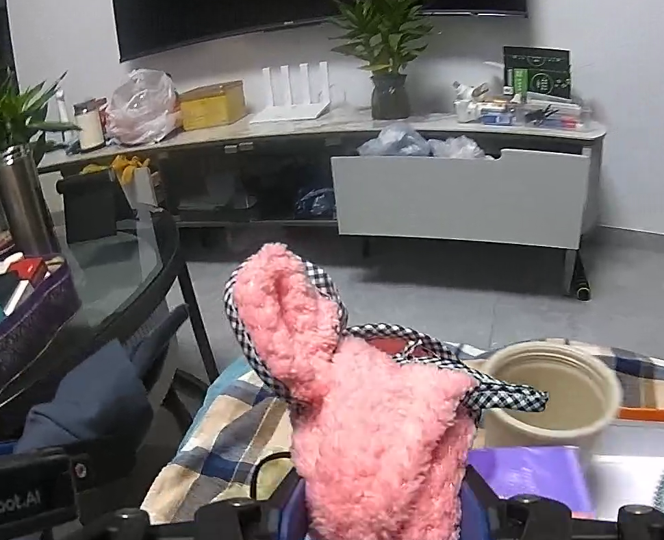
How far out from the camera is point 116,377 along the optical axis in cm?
19.6

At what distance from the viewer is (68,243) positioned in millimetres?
779

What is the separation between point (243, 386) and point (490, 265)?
117.1cm

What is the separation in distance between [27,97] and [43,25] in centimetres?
153.1

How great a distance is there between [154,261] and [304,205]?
850 mm

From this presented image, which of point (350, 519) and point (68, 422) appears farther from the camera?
point (68, 422)

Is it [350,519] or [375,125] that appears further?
[375,125]

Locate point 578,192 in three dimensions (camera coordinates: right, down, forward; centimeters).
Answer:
(55.9, -19.7, 107.4)

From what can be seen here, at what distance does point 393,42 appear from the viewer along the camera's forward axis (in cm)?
126.5

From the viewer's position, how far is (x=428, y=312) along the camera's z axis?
4.297ft

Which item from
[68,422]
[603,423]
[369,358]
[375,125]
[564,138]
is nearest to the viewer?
[369,358]

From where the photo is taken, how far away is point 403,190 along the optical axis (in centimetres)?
121.7

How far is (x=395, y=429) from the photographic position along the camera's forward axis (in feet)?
0.38

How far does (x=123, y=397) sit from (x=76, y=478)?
0.149ft

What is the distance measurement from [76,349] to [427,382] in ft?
1.55

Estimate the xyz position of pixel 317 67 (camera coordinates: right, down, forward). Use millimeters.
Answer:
(-55, -656, 1555)

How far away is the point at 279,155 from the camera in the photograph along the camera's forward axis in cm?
148.9

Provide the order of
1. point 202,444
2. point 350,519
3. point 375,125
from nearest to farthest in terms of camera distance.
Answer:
1. point 350,519
2. point 202,444
3. point 375,125

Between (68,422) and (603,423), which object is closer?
(68,422)

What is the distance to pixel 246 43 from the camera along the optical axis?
1622 mm

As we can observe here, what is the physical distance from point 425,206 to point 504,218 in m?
0.19

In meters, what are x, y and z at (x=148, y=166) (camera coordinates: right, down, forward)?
(-0.575, -0.338, 1.515)

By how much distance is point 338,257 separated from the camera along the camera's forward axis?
1640 mm
